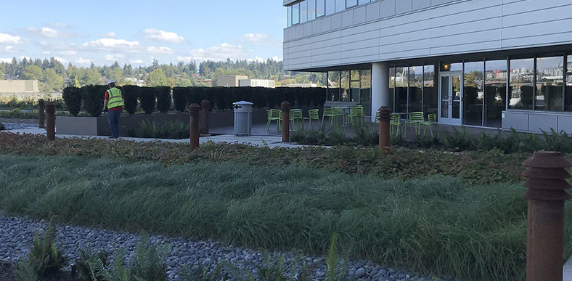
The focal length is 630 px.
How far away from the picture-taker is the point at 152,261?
14.8 feet

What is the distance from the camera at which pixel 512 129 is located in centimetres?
1452

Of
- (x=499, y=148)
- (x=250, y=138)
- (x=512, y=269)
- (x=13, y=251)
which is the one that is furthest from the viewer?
(x=250, y=138)

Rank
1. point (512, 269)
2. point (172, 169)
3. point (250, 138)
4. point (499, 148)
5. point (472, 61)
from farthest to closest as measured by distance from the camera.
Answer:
point (472, 61) > point (250, 138) > point (499, 148) > point (172, 169) > point (512, 269)

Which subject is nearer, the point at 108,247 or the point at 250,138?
the point at 108,247

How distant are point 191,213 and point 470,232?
2.85 meters

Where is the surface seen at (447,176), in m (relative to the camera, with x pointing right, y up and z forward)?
(2.29, -0.51, 9.10)

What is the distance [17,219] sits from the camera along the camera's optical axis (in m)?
7.45

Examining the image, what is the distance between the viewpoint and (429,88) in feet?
91.2

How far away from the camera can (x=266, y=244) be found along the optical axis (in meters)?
6.10

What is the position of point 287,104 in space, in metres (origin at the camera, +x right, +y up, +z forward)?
(0.02, 1.00, 17.84)

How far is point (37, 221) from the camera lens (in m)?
7.35

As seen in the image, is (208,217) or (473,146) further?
(473,146)

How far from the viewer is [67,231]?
6.89 metres

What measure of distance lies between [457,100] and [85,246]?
21.4 meters

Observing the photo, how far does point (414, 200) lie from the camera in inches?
275

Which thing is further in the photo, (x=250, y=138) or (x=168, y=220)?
(x=250, y=138)

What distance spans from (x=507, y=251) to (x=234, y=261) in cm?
230

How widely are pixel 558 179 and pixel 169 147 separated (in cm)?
1034

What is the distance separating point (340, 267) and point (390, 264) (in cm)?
56

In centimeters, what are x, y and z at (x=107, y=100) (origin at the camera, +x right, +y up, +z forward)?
(-553, 123, 1936)

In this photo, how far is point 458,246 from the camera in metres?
5.28

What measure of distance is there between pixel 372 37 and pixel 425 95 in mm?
3440
